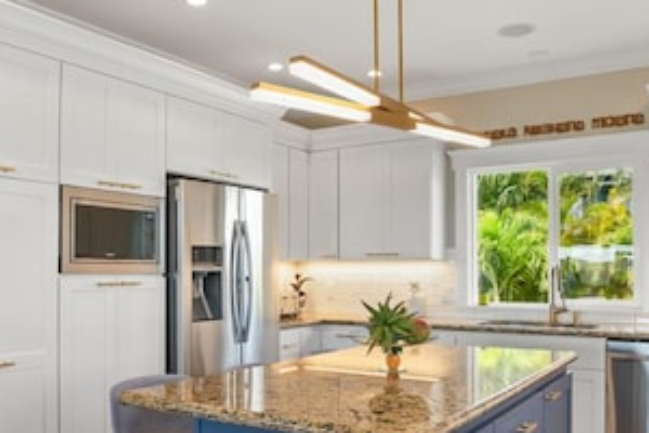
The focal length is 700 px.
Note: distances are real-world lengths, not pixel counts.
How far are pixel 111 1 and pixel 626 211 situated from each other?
362 cm

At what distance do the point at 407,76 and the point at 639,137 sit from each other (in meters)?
1.70

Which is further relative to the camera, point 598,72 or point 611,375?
point 598,72

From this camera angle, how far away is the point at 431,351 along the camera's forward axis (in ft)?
10.5

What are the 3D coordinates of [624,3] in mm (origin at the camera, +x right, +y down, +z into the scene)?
(1661, -1169, 4100)

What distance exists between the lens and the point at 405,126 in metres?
2.80

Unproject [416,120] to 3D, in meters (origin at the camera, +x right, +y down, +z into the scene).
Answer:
(0.36, -0.37, 2.83)

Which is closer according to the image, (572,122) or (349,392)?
(349,392)

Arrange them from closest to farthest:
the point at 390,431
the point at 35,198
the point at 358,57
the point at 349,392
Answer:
the point at 390,431 < the point at 349,392 < the point at 35,198 < the point at 358,57

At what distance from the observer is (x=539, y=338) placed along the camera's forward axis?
455cm

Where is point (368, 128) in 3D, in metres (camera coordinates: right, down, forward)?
(0.34, -0.68, 5.66)

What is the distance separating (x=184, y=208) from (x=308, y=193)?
2122 mm

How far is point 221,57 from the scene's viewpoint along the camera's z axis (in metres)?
5.03

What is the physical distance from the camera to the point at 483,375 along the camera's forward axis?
2.46 m

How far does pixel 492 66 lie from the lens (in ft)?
17.2

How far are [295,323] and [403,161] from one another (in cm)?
152

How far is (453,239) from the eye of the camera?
219 inches

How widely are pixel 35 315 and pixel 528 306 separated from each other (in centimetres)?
353

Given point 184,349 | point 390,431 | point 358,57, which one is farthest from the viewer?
point 358,57

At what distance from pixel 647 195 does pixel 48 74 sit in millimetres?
3852

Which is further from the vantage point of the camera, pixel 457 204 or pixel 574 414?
pixel 457 204

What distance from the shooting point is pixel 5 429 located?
9.94 feet

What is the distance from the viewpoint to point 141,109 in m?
3.87
